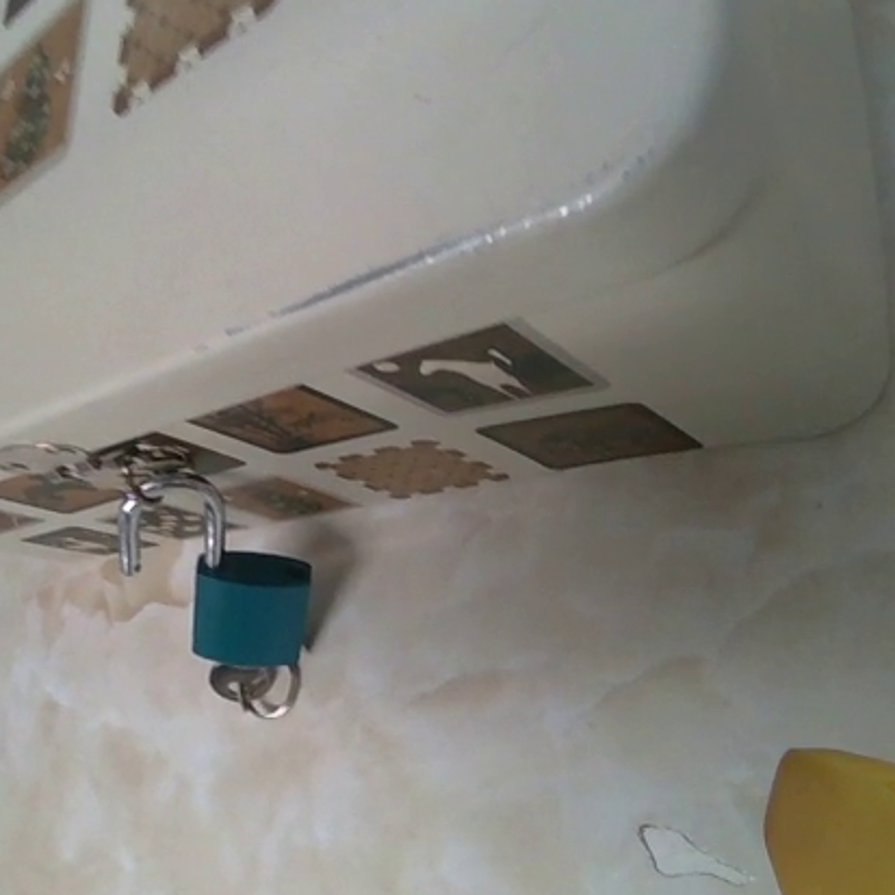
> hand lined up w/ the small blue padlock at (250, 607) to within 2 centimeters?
no
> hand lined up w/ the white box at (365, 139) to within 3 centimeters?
no
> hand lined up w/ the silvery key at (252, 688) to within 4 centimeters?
no
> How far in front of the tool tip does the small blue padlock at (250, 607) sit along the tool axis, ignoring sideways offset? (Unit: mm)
Approx. 80 millimeters.
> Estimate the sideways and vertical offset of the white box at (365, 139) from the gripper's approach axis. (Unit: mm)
The alignment correction needed for the white box at (365, 139) in the gripper's own frame is 2 millimeters to the right and 64 millimeters up.
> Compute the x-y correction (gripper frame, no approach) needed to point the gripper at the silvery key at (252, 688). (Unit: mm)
The sideways and vertical offset from the gripper's axis to the silvery key at (252, 688) is 21 millimeters to the left and 56 millimeters down.
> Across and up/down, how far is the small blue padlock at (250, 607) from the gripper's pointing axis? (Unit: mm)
It's 20 millimeters to the left and 31 millimeters down in the gripper's frame.
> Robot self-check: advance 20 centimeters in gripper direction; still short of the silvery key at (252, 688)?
no
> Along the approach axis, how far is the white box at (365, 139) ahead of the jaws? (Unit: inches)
Close to 1.4 inches.
